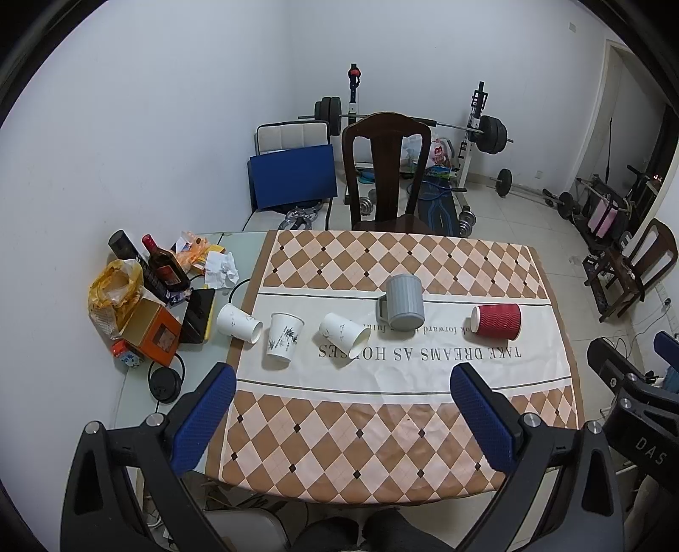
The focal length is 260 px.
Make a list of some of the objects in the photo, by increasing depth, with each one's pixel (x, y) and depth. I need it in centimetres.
black cylindrical bottle: [121, 246]; 43.5 cm
orange cardboard box: [151, 329]; 44.9 cm
white paper cup: [349, 336]; 49.2 cm
red paper cup: [498, 321]; 49.6 cm
white paper cup: [285, 329]; 50.8 cm
white paper cup: [231, 320]; 51.9 cm
gray mug: [402, 307]; 52.0 cm
red wine bottle: [165, 265]; 56.6 cm
crumpled white tissue: [221, 272]; 66.4 cm
dark wooden chair: [385, 131]; 97.5 cm
white chair: [272, 137]; 120.7 cm
blue rectangular board: [304, 174]; 125.0 cm
black barbell: [491, 137]; 150.3 cm

